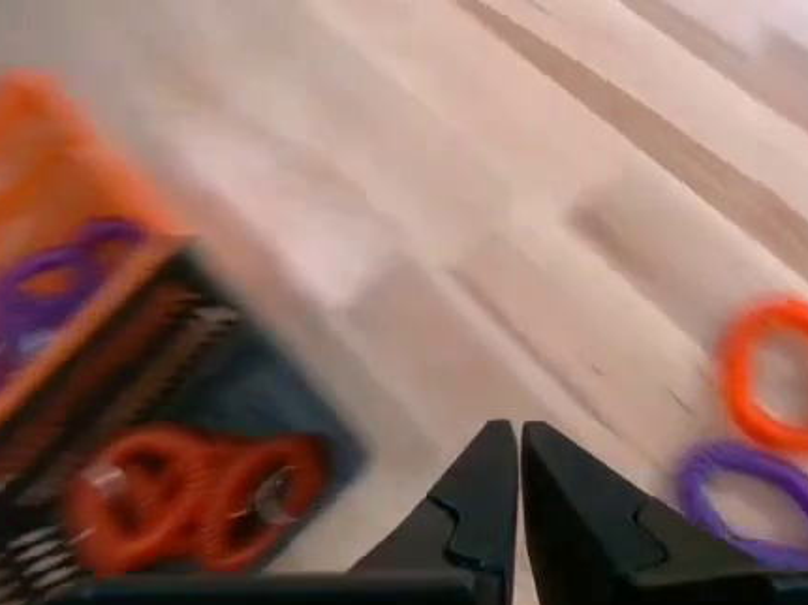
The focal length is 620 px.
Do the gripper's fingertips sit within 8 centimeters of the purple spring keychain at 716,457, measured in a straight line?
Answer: no
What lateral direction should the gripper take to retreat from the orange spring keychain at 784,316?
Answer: left
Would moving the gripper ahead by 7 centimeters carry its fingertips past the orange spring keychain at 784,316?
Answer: no
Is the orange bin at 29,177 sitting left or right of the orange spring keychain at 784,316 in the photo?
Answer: left
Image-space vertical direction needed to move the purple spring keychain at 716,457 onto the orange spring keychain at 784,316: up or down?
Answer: up
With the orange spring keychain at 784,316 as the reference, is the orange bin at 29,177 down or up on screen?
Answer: up
